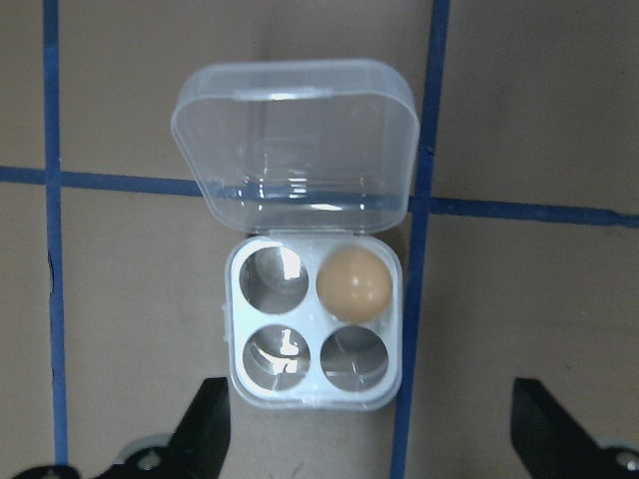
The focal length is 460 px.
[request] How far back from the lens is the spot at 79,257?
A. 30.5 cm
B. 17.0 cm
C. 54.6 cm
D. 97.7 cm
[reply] A.
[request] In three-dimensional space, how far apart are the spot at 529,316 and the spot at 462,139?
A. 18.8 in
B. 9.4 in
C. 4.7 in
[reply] C.
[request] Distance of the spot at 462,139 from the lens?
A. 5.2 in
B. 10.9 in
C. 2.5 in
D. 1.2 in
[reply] B.
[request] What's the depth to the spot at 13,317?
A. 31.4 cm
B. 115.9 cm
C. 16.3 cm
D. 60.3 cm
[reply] A.
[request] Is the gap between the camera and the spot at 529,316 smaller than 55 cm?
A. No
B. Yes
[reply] B.
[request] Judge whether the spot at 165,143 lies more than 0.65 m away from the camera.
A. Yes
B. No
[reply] B.
